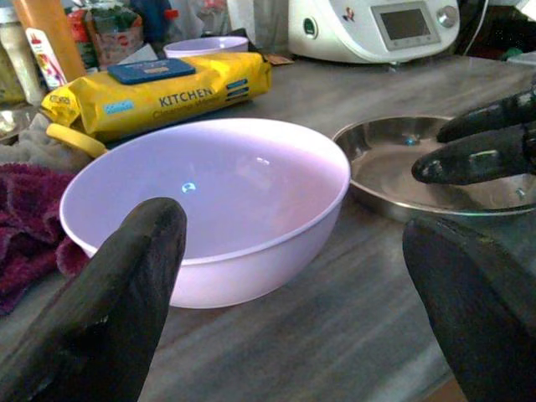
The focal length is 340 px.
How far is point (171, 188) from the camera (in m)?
0.221
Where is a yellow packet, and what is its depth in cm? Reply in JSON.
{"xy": [110, 110], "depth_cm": 33.0}
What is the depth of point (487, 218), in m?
0.187
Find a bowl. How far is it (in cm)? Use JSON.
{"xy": [260, 186], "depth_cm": 22.6}
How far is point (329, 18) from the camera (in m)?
0.530
